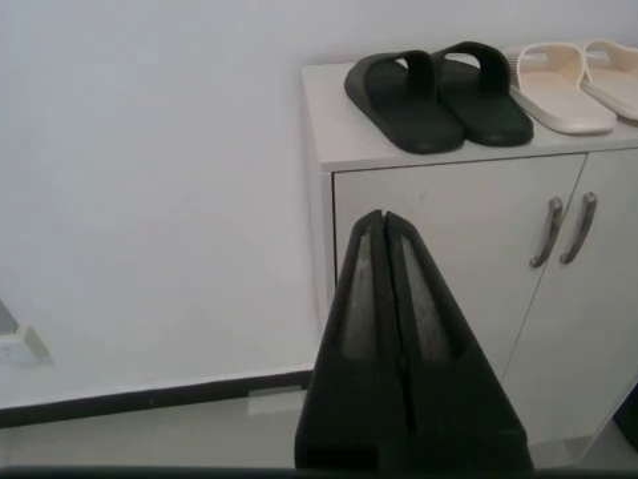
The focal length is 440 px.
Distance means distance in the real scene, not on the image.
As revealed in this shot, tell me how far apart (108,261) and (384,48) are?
24.11 inches

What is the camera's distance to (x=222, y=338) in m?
0.996

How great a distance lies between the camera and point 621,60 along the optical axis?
520 mm

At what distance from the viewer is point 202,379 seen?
1.082 m

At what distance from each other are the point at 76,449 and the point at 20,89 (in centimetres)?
82.9

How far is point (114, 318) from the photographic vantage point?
918 mm

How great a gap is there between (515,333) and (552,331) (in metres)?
0.061

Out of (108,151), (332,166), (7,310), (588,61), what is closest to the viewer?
(332,166)

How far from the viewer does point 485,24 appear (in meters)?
0.647

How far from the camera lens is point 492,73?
50.0 centimetres

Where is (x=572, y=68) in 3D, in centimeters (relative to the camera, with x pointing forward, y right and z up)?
(51.5, 31.2, 21.1)

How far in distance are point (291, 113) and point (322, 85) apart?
13.4 cm

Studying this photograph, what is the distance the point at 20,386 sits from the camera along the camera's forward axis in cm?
101.5

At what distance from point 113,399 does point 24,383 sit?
0.617ft

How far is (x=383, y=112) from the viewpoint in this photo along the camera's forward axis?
45.1 cm

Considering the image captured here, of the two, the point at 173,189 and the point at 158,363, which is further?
the point at 158,363

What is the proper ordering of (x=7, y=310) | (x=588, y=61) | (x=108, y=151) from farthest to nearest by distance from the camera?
1. (x=7, y=310)
2. (x=108, y=151)
3. (x=588, y=61)

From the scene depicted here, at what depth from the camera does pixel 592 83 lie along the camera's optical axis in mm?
501

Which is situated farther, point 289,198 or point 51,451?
point 51,451

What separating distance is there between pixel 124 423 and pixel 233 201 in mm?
680

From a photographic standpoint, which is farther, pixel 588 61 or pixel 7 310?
pixel 7 310

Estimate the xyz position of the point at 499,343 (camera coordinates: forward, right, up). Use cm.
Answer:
(62.9, 26.9, -15.5)

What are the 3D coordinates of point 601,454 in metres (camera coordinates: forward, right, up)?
(1.004, 0.691, -0.526)
